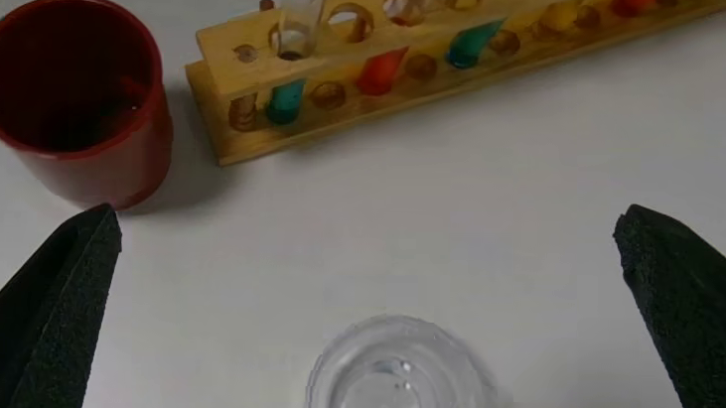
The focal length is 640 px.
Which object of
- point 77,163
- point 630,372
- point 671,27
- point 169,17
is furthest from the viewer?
point 671,27

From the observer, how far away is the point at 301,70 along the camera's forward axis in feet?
1.03

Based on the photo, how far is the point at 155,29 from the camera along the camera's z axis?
410mm

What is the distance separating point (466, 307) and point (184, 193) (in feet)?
0.59

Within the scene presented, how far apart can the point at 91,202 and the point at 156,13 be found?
5.67 inches

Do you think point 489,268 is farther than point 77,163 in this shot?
Yes

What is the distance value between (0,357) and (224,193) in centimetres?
30.2

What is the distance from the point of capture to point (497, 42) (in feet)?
1.39

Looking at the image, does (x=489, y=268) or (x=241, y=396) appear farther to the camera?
(x=489, y=268)

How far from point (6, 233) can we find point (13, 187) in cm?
2.9

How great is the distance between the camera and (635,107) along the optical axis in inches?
17.48

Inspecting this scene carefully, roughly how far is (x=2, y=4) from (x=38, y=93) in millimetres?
117

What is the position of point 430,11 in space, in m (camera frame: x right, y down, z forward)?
(0.034, -0.098, 0.337)

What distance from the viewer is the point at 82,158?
0.28 m

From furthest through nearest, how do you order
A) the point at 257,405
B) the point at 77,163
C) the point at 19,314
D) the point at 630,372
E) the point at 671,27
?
the point at 671,27 > the point at 630,372 > the point at 257,405 > the point at 77,163 > the point at 19,314

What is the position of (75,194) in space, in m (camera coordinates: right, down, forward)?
(-0.152, -0.005, 0.329)

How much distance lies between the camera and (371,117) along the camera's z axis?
0.40 meters

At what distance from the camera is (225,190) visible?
0.38 m

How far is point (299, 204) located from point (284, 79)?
0.09m

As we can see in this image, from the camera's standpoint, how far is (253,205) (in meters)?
0.38

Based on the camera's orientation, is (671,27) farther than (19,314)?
Yes

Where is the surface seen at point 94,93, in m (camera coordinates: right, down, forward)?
(-0.152, -0.062, 0.356)

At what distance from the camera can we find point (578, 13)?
1.423 ft
